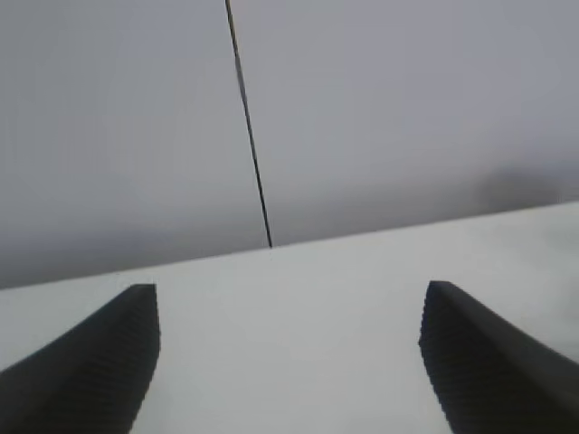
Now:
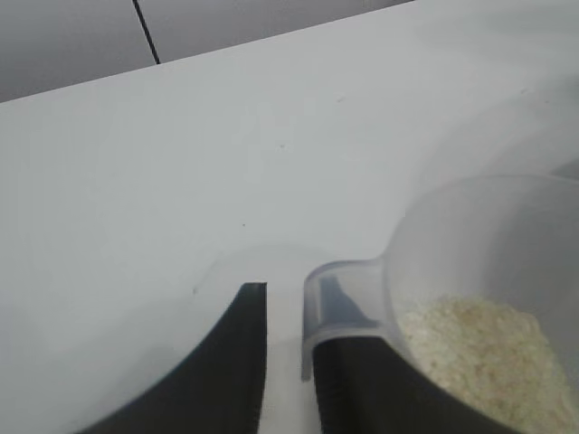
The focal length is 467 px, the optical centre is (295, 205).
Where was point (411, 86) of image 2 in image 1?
[452, 271]
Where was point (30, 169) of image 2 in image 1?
[176, 309]
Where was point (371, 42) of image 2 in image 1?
[424, 229]
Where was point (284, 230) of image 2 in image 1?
[354, 379]
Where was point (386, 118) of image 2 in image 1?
hidden
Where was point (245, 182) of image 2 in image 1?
[327, 337]
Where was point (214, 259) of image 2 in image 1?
[305, 395]
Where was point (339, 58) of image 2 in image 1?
[399, 241]
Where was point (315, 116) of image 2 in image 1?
[379, 288]
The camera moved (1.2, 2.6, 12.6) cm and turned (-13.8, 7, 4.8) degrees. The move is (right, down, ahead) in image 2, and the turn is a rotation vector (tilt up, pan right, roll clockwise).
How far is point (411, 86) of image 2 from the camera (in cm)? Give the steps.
Match in image 1: (452, 271)
Lens distortion: small
Corrected for the turn = (452, 271) rotated by (13.8, -7, -4.8) degrees = (390, 147)
Disparity in y = 147 - 86 = 61 px
Pixels from centre = 147 - 205 = -58 px
Depth = (focal length * move down - pixels from centre * move ahead) / disparity = (467 * 2.6 - (-58) * 12.6) / 61 = (1214.2 - (-730.8)) / 61 = 1945 / 61 = 31.9 cm
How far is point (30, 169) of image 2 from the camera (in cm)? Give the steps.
Match in image 1: (176, 309)
Lens distortion: small
Corrected for the turn = (176, 309) rotated by (13.8, -7, -4.8) degrees = (122, 209)
Disparity in x = 122 - 30 = 92 px
Pixels from centre = 122 - 295 = -173 px
Depth = (focal length * move right - pixels from centre * move ahead) / disparity = (467 * 1.2 - (-173) * 12.6) / 92 = (560.4 - (-2179.8)) / 92 = 2740.2 / 92 = 29.8 cm
